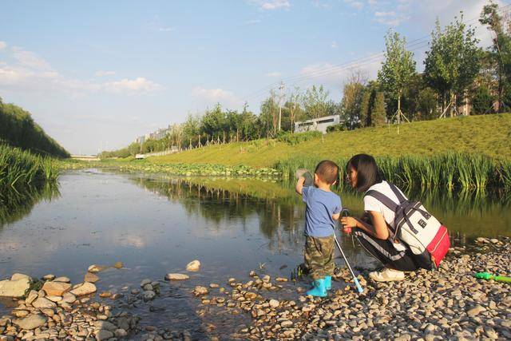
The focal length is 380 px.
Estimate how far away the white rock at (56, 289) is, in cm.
456.2
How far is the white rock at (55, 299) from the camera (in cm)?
432.8
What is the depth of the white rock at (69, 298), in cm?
438.3
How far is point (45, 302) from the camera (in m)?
4.21
